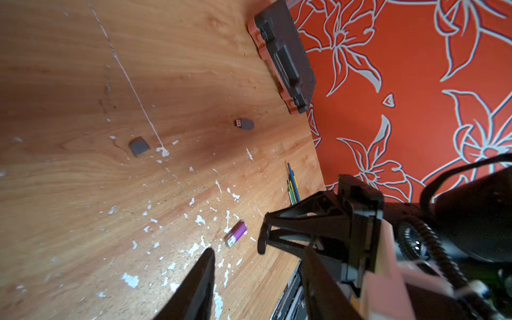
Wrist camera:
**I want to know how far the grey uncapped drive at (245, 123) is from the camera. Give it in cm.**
37.9

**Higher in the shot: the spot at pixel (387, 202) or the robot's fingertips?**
the spot at pixel (387, 202)

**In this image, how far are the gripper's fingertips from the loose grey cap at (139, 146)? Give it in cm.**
20.2

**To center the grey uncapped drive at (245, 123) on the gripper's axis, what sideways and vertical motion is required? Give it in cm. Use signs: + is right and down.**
(-2.7, 2.8)

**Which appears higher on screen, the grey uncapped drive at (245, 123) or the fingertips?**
the grey uncapped drive at (245, 123)

